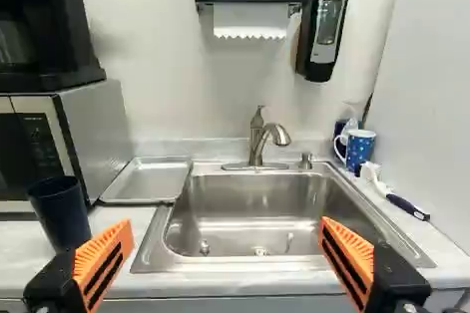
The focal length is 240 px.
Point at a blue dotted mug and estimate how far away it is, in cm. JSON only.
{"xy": [361, 140], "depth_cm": 81.1}
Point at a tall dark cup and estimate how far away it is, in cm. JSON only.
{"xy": [56, 197], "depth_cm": 43.9}
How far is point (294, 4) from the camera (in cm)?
63.0
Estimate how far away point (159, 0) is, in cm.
77.0
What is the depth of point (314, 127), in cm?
96.6
